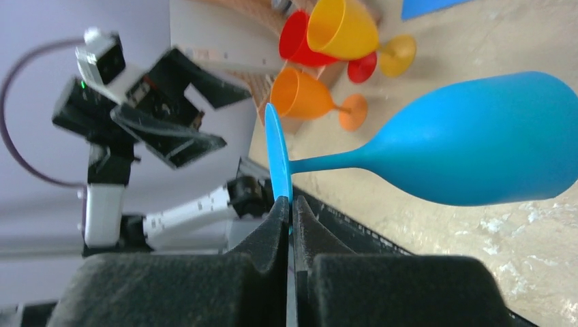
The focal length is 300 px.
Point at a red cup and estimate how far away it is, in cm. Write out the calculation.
Position in the image: (298, 20)
Opposite edges: (285, 22), (315, 67)
Span in the image = sqrt((315 - 285)**2 + (67 - 22)**2) = 54 px
Real span ~ 9.2 cm
Depth = focal length * real span / span in the image = 300 * 9.2 / 54 = 51.1 cm
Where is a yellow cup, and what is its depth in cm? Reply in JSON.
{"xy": [342, 28], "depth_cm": 39.7}
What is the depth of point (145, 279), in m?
0.033
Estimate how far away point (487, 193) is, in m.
0.161
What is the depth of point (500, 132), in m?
0.150
